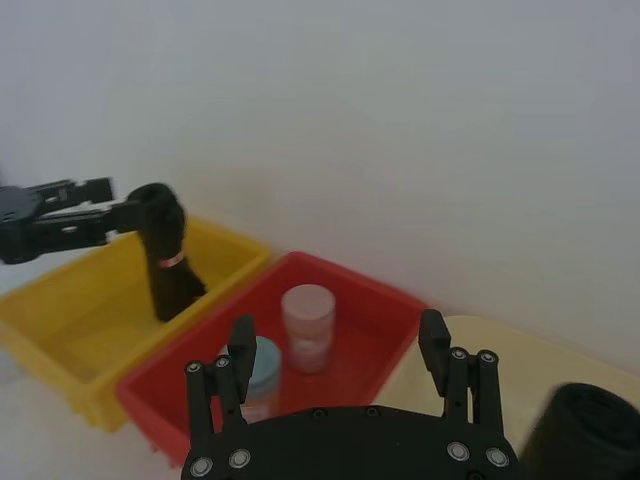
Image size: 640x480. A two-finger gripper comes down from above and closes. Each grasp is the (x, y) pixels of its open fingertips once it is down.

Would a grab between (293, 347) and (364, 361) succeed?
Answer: No

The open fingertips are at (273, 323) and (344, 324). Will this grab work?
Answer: Yes

